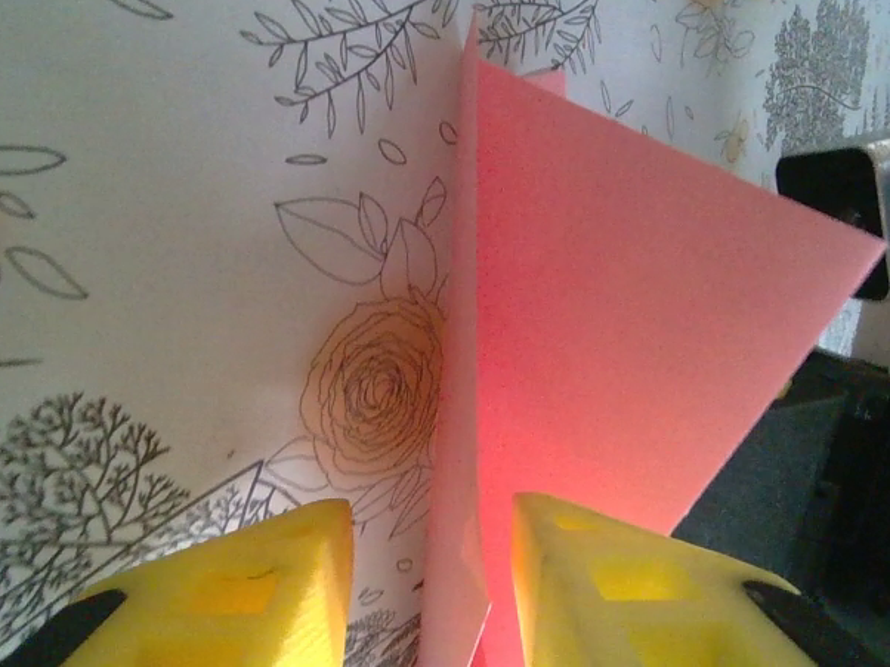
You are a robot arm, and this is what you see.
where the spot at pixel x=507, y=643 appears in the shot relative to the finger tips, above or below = Below.
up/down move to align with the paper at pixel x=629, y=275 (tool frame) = 1 inch up.
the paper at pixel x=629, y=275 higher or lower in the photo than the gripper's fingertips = Higher.
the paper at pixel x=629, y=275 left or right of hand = Right.
